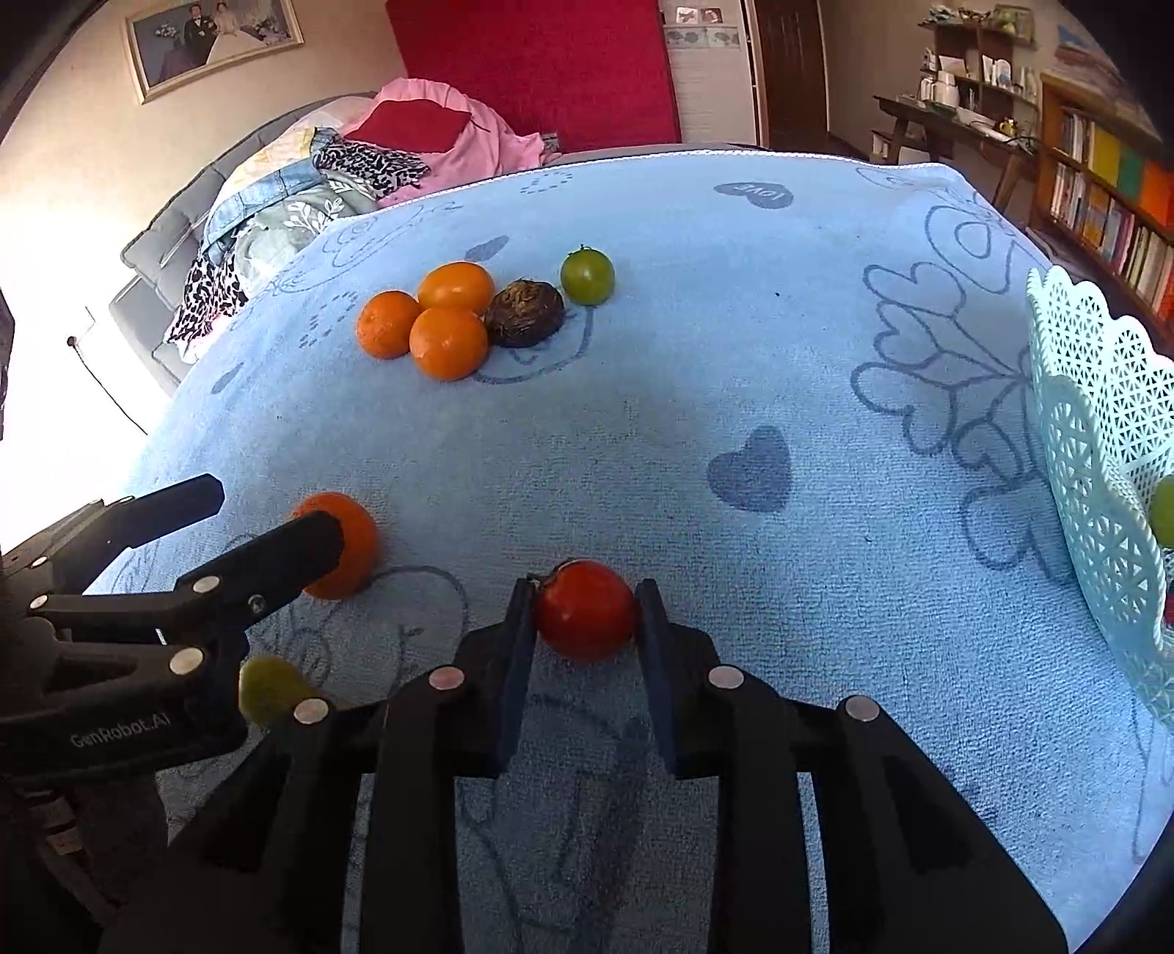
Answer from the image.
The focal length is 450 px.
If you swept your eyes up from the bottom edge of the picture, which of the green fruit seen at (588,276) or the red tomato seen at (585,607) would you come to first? The red tomato.
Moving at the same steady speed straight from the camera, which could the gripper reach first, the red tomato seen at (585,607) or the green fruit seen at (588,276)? The red tomato.
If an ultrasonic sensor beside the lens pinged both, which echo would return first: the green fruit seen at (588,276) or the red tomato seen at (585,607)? The red tomato.
